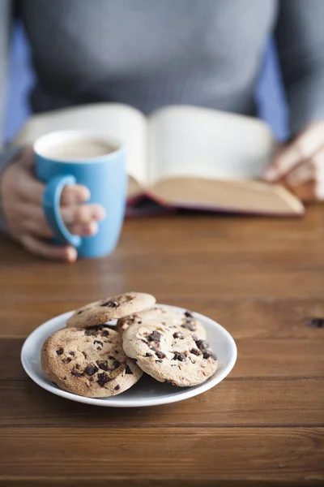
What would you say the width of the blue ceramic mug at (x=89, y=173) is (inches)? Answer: 3.2 inches
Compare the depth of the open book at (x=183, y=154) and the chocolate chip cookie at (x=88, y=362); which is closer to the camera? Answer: The chocolate chip cookie
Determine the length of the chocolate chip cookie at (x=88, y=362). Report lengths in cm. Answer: 7.1 centimeters
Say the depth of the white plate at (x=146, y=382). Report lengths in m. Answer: 0.701 meters
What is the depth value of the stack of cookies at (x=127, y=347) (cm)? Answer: 67.9 centimeters
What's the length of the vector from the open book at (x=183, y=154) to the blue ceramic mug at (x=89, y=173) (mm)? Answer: 174 millimeters
